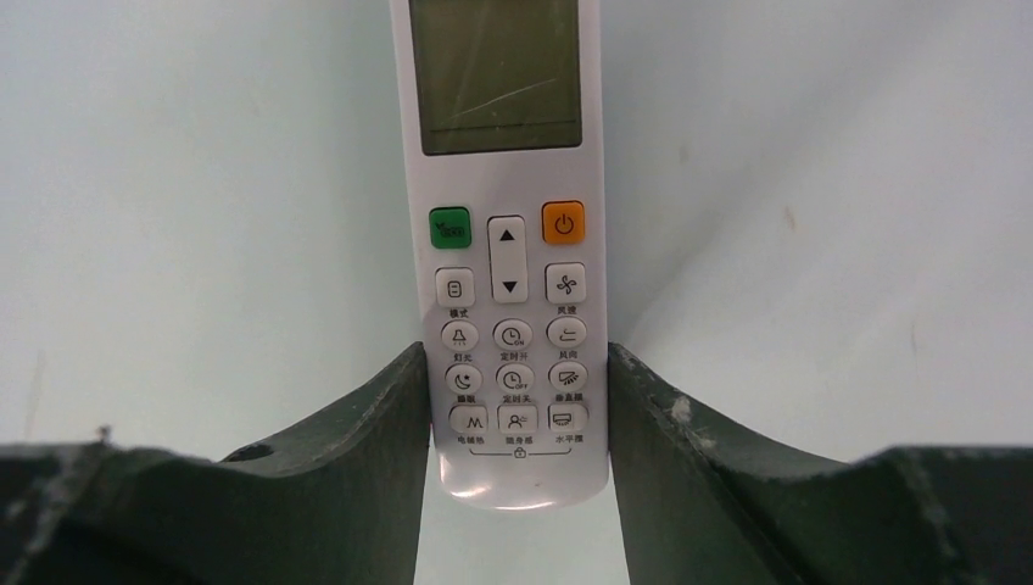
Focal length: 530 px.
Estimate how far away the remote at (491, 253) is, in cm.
12.3
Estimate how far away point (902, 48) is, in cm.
13.5
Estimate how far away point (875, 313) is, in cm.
15.3
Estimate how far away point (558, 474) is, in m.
0.14
